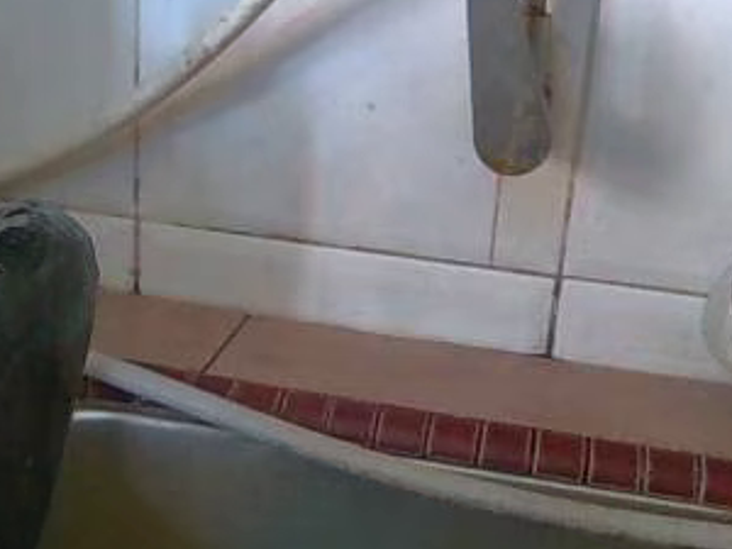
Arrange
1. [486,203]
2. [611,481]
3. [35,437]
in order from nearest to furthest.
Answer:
[35,437], [611,481], [486,203]

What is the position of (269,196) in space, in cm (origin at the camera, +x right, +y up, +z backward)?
(-4.2, 3.4, -42.3)

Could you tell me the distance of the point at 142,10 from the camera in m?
0.404

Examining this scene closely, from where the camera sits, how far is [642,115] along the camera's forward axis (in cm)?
38.3

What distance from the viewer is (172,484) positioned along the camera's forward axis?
37.3 cm

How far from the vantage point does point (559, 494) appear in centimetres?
35.2

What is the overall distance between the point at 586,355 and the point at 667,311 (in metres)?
0.038

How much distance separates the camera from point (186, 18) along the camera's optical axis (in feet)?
1.319

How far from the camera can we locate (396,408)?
376 millimetres

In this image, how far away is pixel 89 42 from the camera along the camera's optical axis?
0.413 meters

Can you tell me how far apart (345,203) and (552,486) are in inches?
5.64

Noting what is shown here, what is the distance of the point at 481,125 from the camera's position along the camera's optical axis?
32.6 centimetres

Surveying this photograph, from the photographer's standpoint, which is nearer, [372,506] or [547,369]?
[372,506]

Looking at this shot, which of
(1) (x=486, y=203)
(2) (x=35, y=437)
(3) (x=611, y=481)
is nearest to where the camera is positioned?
(2) (x=35, y=437)

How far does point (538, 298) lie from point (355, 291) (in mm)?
78

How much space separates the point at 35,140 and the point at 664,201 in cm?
27.0

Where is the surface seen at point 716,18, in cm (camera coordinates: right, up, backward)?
(13.0, 9.6, -36.5)

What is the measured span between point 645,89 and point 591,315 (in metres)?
0.096

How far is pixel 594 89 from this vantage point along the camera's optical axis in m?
0.383

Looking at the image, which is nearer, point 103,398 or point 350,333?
point 103,398

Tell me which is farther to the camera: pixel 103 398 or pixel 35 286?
pixel 103 398

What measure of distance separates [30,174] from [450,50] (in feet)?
0.645

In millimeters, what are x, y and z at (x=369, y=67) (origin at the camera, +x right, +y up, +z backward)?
(1, 84, -395)
